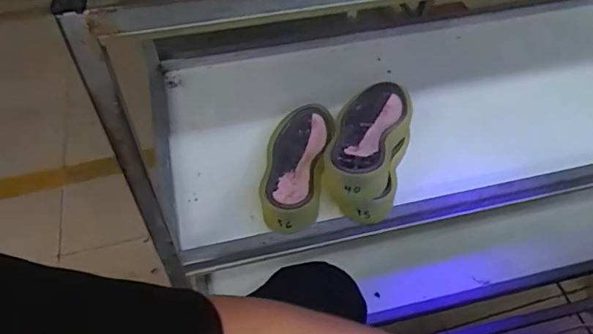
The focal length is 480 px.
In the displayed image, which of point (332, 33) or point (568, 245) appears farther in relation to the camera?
point (568, 245)

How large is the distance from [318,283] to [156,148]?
13.08 inches

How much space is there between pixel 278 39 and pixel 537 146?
52.8cm

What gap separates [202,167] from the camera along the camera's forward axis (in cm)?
80.1

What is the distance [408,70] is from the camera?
1067mm

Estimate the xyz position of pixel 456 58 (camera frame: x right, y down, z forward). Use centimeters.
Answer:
(36.0, -24.3, 108.5)

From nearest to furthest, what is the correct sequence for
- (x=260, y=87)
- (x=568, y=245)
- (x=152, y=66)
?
(x=152, y=66)
(x=260, y=87)
(x=568, y=245)

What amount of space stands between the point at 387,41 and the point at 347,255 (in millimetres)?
500

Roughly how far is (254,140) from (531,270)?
724mm

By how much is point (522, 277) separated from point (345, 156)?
0.65m

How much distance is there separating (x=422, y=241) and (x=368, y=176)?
58.5cm

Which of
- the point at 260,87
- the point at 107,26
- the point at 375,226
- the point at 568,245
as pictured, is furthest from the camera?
the point at 568,245

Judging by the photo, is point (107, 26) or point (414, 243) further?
point (414, 243)

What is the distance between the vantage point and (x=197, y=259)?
674 millimetres

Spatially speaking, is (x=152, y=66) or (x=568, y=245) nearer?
(x=152, y=66)

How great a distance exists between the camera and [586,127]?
2.860ft

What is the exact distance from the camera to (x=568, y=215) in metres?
1.19

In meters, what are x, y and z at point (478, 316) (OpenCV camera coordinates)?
(0.529, 0.435, 1.401)

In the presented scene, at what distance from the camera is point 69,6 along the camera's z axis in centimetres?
36.8

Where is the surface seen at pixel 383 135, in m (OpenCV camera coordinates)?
(0.134, -0.048, 0.745)

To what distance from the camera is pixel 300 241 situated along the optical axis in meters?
0.70

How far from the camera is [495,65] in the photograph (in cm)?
112.6

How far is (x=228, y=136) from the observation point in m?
0.84
